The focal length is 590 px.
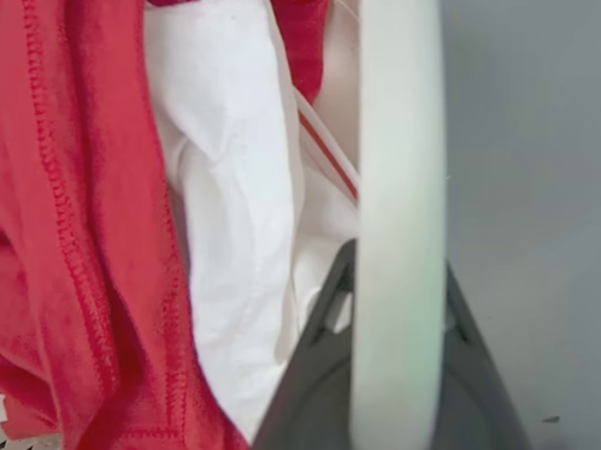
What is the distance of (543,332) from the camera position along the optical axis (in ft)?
0.776

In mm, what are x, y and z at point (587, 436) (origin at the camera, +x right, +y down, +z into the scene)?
(118, 87, 232)

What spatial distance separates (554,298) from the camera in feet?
0.769

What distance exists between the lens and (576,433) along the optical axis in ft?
0.767

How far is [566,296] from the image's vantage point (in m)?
0.232

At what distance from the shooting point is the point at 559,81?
230 mm

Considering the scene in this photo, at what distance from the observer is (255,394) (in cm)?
18.2

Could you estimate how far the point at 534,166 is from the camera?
0.235m

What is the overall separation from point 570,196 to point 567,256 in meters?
0.025

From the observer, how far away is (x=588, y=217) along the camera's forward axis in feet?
0.747

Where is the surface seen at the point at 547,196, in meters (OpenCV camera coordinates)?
(0.101, -0.012, 0.234)

